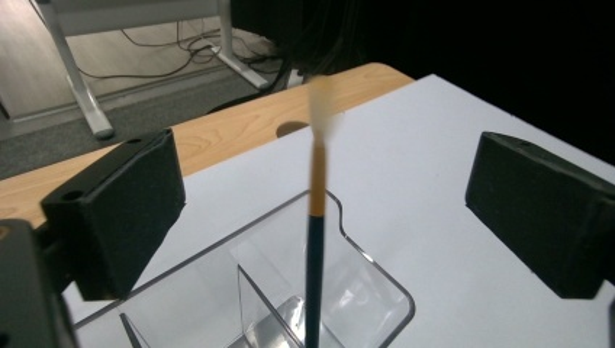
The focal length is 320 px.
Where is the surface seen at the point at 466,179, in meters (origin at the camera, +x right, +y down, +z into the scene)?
(0.157, 0.005, 0.310)

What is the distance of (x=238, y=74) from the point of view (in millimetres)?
1750

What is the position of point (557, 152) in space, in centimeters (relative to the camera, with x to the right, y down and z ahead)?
(29.0, -2.5, 36.3)

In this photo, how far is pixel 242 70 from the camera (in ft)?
5.699

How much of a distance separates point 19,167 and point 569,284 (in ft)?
4.810

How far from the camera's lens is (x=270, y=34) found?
177.3 cm

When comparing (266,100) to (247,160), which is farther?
(266,100)

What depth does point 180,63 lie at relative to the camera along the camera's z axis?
177.0 centimetres

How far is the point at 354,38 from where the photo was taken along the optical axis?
1340mm

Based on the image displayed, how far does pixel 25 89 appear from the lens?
1404 millimetres

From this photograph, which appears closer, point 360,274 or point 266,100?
point 360,274

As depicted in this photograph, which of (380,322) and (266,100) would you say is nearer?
(380,322)

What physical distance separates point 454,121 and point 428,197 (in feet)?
0.499

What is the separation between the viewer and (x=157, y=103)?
57.49 inches

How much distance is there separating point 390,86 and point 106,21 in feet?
4.460

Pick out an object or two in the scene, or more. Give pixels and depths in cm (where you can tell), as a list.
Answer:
- paintbrush (315, 239): 12.7 cm
- clear plastic organizer (377, 279)

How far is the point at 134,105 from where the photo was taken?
1424mm

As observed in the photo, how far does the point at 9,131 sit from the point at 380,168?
151.8cm
